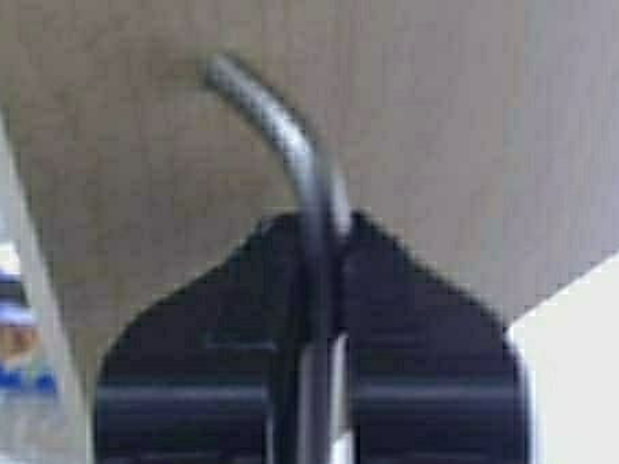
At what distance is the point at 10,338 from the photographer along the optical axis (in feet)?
1.888

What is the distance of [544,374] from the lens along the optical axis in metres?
0.636

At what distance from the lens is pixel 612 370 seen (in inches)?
25.18

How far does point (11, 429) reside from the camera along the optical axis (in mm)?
590

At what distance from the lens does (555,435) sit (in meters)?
0.600

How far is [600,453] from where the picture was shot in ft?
1.941

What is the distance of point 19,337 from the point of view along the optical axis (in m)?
0.576

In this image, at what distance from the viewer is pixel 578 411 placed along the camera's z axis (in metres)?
0.614

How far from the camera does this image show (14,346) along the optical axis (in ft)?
1.898
